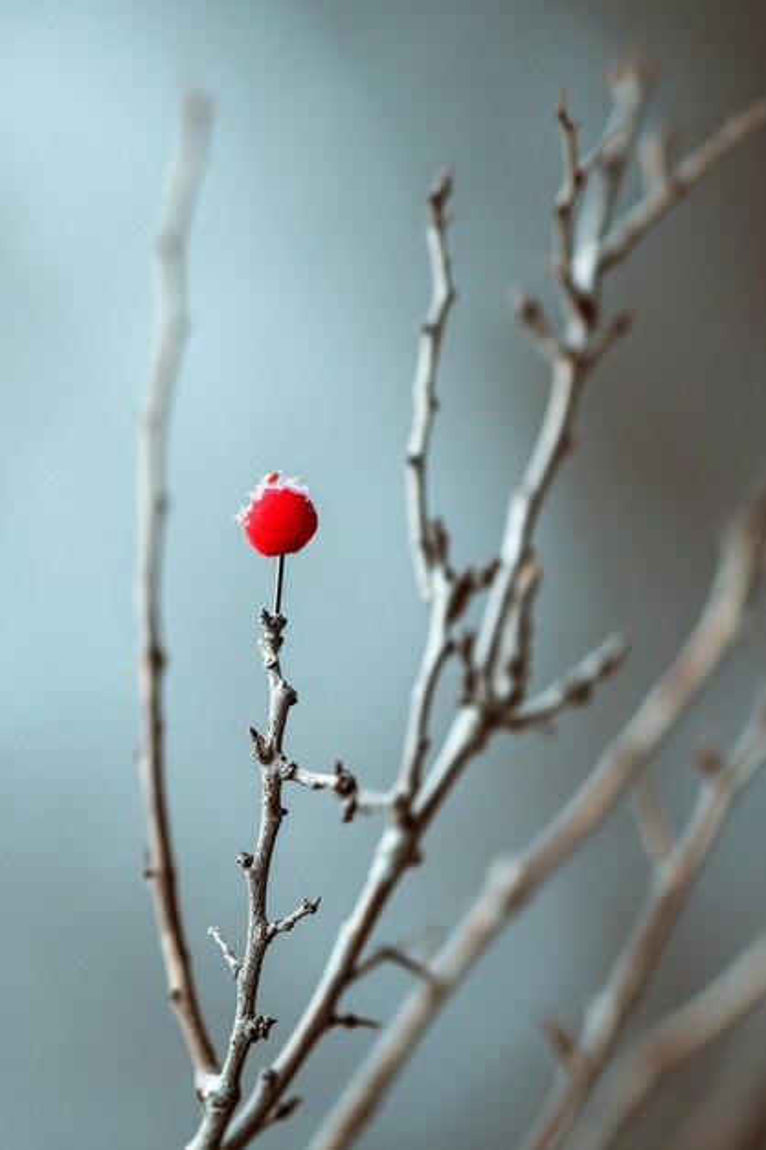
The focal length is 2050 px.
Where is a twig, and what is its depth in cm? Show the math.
Position in the image: (151, 555)
Endpoints: (195, 92), (195, 1077)
Size in the image = 1077 - 92 = 985 px
Physical size ~ 9.8 cm
Depth = focal length * physical size / size in the image = 2050 * 9.8 / 985 = 20.4 cm
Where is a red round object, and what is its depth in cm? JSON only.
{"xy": [280, 517], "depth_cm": 23.1}
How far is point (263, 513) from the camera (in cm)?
23.1
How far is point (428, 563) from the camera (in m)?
0.215
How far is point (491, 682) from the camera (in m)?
0.199
